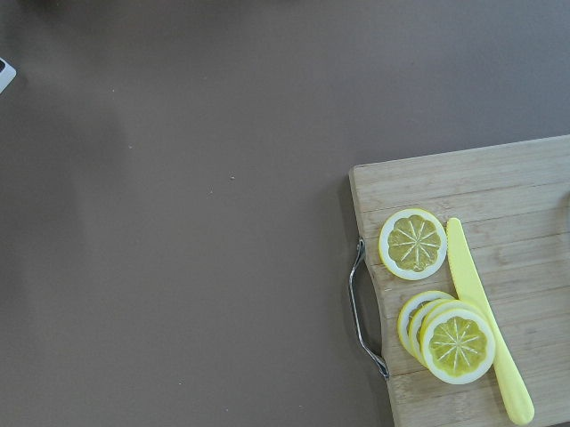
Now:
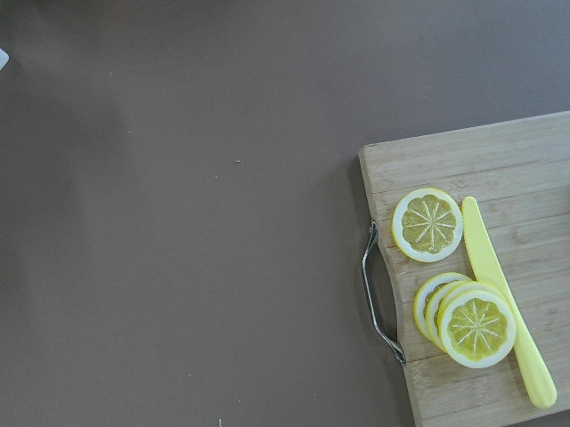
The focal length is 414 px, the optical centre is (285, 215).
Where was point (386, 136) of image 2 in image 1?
[375, 157]
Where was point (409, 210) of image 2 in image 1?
[395, 229]
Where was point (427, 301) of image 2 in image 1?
[411, 317]
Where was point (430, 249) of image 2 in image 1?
[415, 267]
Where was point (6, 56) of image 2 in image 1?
[13, 71]
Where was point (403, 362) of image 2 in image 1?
[387, 376]
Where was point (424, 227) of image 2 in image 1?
[409, 246]
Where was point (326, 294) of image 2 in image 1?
[314, 308]
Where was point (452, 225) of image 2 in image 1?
[437, 245]
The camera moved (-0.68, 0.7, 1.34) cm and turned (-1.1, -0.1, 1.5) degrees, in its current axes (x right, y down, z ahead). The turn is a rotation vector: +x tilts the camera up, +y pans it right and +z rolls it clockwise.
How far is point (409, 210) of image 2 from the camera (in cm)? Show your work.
In image 1: (395, 229)
Lens distortion: small
Corrected for the turn = (395, 229) rotated by (1.1, 0.1, -1.5) degrees = (396, 218)
Shift in x = 396 - 409 = -13 px
Pixels from centre = 396 - 285 = 111 px
Depth = (focal length * move right - pixels from centre * move ahead) / shift = (414 * (-0.68) - 111 * 1.34) / (-13) = (-281.52 - 148.74) / (-13) = -430.26 / (-13) = 33.1 cm
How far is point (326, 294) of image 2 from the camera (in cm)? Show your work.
In image 1: (314, 308)
Lens distortion: small
Corrected for the turn = (314, 308) rotated by (1.1, 0.1, -1.5) degrees = (317, 299)
Shift in x = 317 - 326 = -9 px, too small to triangulate
Depth: about 33.5 cm
